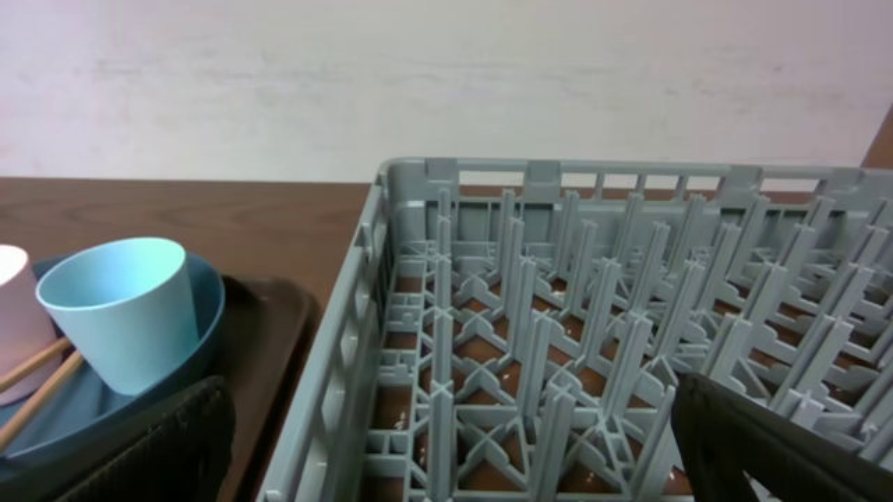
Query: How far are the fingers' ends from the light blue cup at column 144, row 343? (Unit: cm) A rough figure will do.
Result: around 25 cm
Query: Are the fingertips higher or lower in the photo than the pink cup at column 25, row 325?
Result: lower
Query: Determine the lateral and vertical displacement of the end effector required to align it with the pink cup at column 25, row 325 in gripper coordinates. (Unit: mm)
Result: left: 256 mm / down: 86 mm
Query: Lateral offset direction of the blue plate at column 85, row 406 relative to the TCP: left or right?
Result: left
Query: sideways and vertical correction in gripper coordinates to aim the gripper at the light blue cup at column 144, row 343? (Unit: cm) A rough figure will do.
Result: left: 18 cm / down: 9 cm
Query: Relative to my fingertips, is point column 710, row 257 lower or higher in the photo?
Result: higher
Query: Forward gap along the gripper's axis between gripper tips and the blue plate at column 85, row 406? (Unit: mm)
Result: around 145 mm
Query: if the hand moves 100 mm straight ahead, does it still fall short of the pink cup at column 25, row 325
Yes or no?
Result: yes
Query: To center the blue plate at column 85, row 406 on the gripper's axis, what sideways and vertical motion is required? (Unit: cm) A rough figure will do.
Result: left: 23 cm / down: 14 cm
